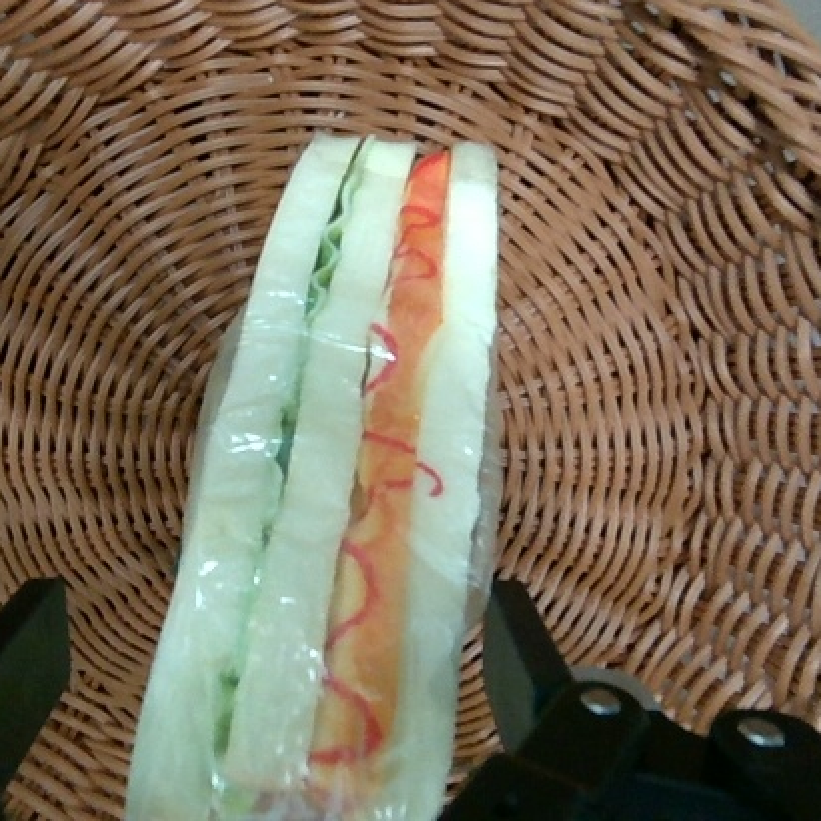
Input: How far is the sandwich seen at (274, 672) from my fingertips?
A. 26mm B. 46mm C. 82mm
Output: B
